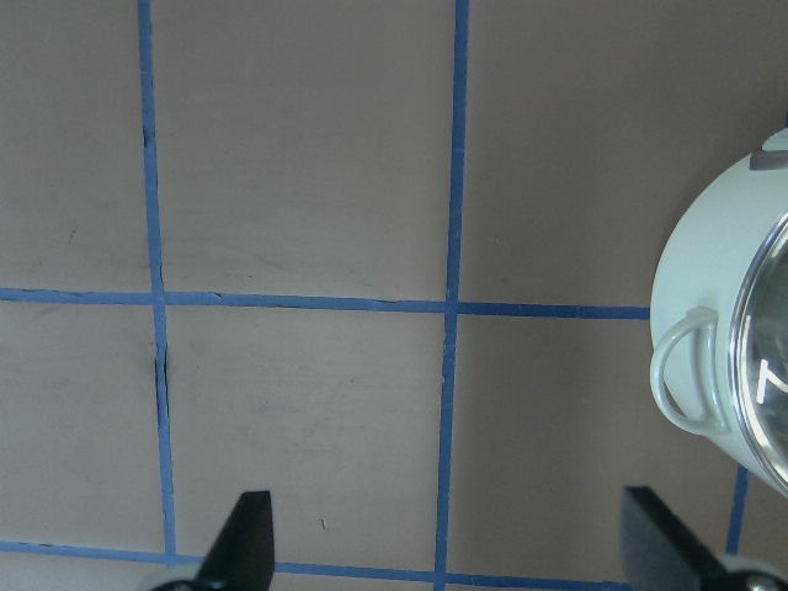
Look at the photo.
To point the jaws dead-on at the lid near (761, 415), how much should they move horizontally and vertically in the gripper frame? 195 mm to the right / 27 mm down.
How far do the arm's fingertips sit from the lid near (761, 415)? 254 mm.
